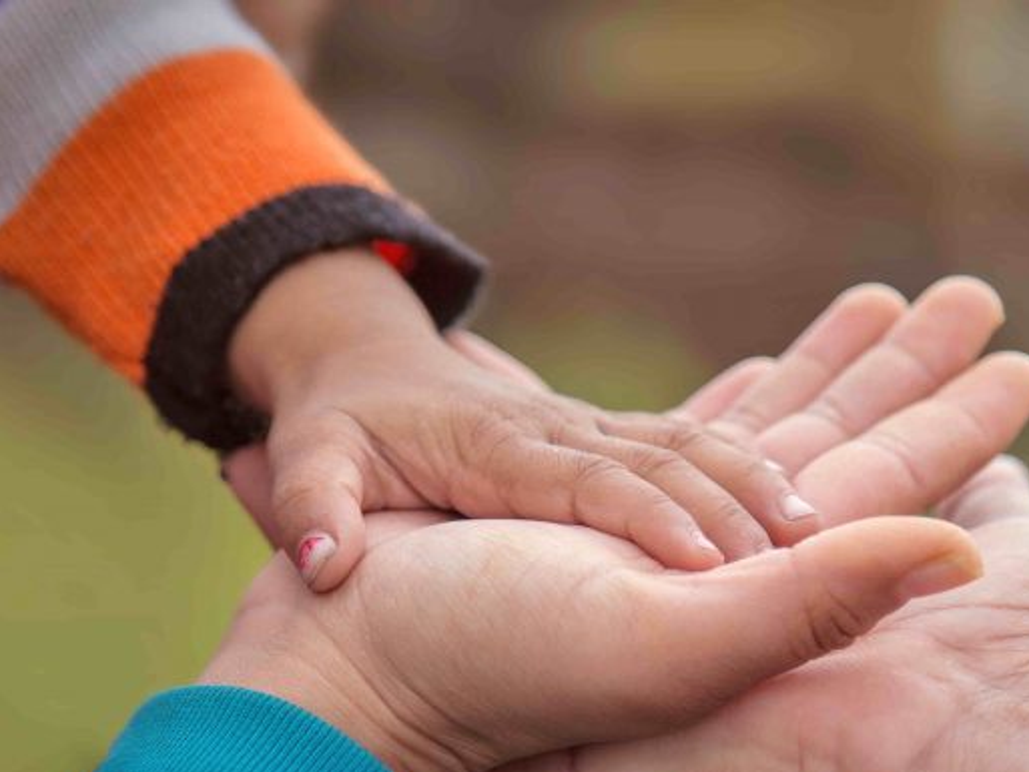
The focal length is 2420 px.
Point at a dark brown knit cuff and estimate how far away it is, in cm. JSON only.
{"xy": [253, 265], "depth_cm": 45.8}
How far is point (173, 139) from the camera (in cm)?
46.5
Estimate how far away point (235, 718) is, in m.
0.376
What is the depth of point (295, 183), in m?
0.464
